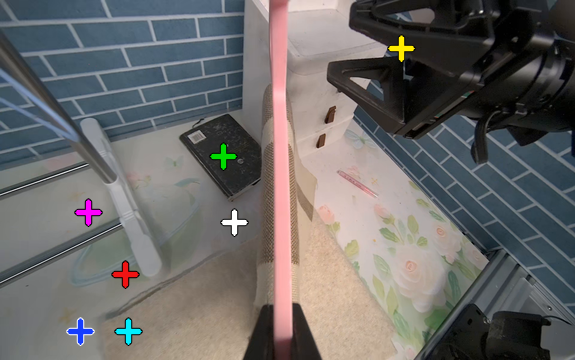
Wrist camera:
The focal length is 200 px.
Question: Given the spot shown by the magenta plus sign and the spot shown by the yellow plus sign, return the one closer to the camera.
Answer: spot shown by the yellow plus sign

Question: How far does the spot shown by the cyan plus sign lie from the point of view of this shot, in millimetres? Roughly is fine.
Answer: 314

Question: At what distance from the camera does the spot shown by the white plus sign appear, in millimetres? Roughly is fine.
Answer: 439

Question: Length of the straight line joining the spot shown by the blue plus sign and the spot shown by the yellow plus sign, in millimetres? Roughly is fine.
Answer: 513

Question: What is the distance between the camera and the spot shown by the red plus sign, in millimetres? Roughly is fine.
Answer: 357

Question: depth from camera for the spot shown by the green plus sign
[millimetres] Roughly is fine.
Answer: 495

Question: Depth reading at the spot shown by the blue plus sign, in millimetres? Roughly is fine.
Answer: 310

